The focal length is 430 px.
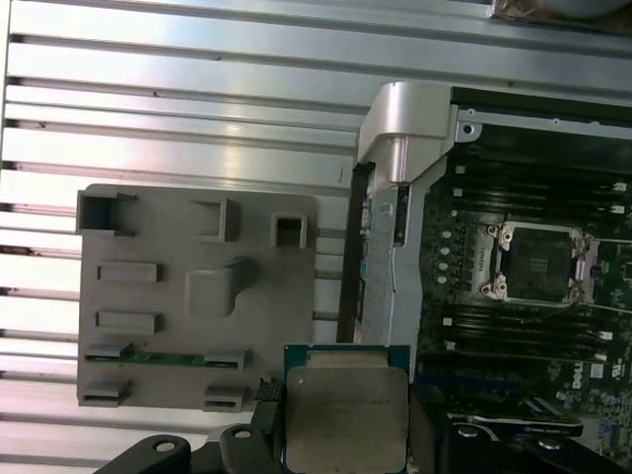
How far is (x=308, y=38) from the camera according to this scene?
1.339 ft

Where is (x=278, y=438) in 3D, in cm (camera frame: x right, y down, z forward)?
(-1.2, 6.3, 13.4)

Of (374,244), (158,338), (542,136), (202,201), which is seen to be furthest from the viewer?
(158,338)

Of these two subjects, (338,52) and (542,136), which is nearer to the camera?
(542,136)

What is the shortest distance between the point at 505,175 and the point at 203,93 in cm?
29.3

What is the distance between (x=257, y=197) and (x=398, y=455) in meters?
0.288

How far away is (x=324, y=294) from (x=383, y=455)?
0.861 feet

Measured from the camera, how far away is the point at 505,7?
406 millimetres

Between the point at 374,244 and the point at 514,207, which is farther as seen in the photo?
the point at 514,207

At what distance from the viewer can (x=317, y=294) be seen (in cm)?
41.2

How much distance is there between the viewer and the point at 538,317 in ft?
1.301

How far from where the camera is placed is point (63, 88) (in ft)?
1.326

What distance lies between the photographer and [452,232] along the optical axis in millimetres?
395

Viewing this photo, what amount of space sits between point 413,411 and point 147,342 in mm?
323

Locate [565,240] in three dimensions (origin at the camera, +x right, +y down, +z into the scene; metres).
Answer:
(0.232, 0.003, 0.395)

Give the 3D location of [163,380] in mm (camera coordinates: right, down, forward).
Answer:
(-144, 135, 404)

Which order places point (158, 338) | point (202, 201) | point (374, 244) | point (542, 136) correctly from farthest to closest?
point (158, 338) > point (202, 201) > point (374, 244) > point (542, 136)

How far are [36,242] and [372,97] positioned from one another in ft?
1.142

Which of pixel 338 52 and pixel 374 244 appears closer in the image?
pixel 374 244

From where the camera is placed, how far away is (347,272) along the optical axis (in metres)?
0.396

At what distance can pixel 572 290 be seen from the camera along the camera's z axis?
1.291 feet

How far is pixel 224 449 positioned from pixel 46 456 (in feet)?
1.376

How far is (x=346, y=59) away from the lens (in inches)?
16.10
